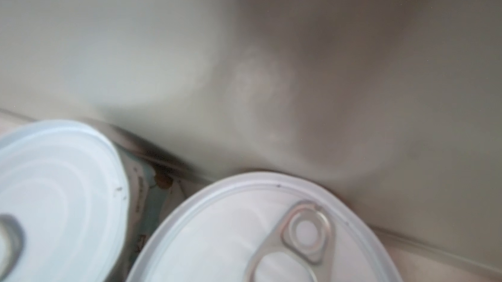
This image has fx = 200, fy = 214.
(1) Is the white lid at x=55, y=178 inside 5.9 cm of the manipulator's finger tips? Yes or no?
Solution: No.
